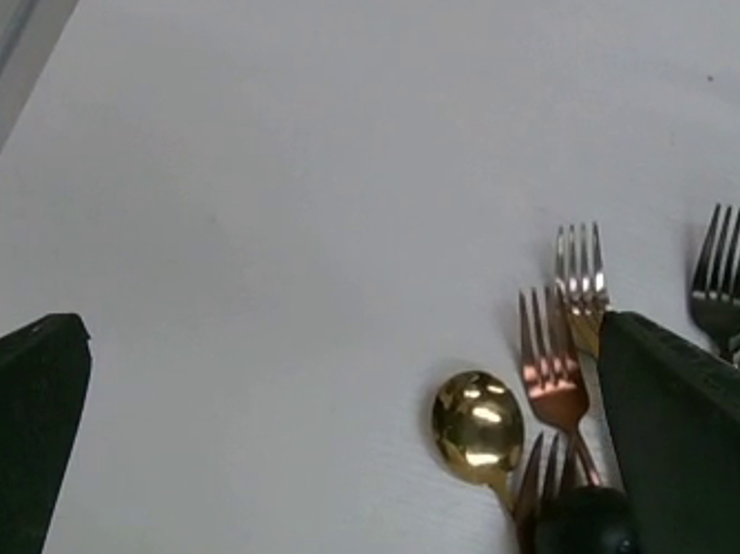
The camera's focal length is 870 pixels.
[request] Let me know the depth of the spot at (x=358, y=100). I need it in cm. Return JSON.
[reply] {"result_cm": 42.1}
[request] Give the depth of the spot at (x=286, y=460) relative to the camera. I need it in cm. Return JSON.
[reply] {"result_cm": 35.8}
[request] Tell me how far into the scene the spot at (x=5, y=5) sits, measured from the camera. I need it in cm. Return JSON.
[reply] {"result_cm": 43.4}
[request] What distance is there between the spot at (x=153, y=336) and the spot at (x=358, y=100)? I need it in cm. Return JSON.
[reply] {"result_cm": 15.0}
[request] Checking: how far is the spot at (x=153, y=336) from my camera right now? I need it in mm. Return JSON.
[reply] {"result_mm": 370}
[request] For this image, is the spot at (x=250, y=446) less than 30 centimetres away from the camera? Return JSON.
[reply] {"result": false}
